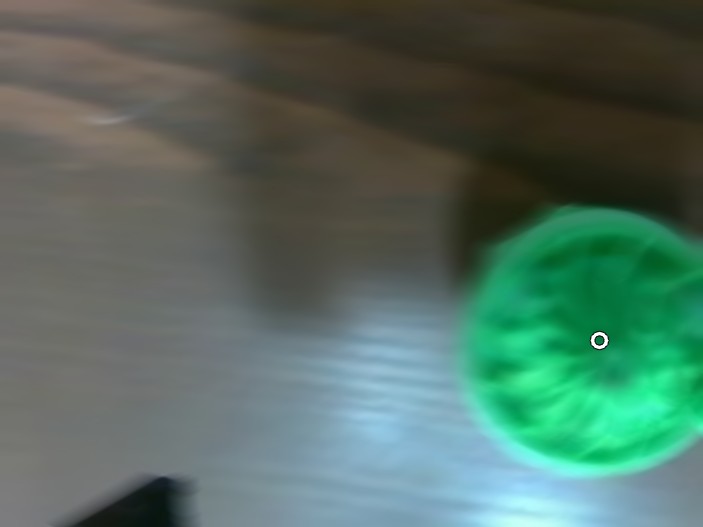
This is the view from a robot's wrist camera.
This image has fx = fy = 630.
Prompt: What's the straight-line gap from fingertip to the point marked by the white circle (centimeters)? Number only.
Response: 4.0

